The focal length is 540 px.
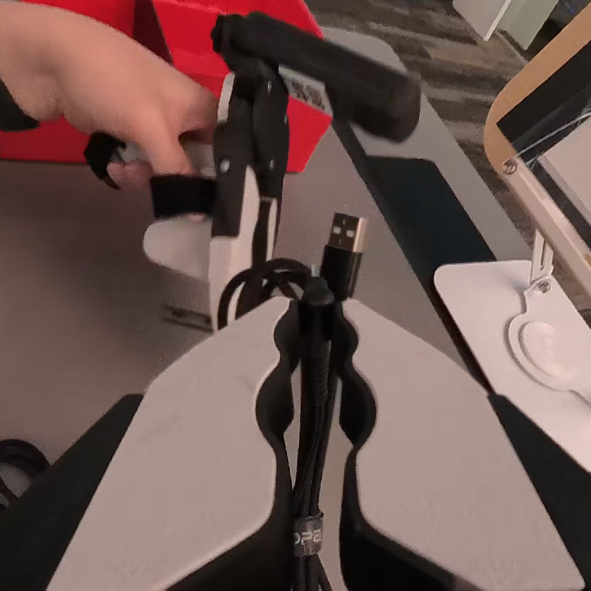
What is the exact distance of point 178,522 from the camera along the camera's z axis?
0.071 metres

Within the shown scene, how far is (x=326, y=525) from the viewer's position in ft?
1.092

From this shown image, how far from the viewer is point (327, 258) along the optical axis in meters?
0.155

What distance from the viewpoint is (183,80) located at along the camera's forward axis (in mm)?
313

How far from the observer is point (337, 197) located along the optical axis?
55.0 centimetres

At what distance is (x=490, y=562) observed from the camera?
0.209 ft

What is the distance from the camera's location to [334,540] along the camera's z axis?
327 mm

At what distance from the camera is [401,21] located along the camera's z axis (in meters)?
2.941

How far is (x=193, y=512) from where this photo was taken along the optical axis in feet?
0.239
